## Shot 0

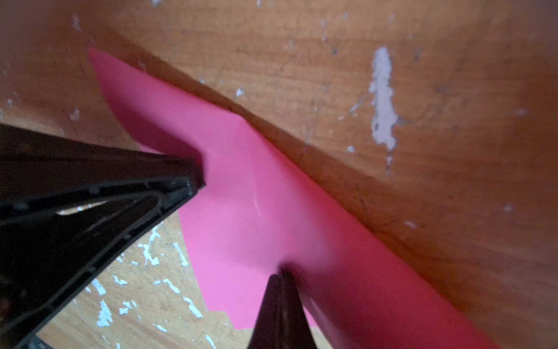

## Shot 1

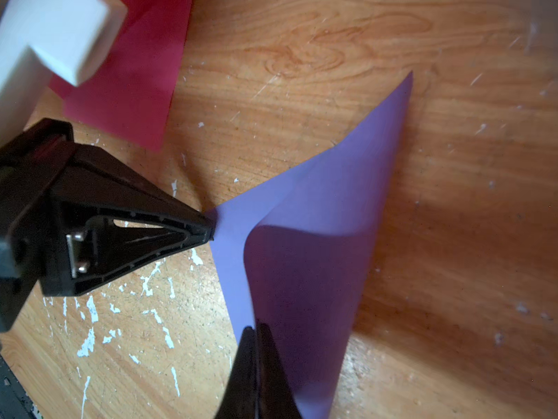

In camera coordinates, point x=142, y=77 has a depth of 180 mm.
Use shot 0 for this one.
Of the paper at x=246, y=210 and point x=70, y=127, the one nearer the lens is the paper at x=246, y=210.
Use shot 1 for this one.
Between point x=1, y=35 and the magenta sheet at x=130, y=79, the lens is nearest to point x=1, y=35.
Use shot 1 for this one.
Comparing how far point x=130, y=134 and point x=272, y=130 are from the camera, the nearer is point x=272, y=130.
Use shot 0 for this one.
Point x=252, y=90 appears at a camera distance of 77 mm.
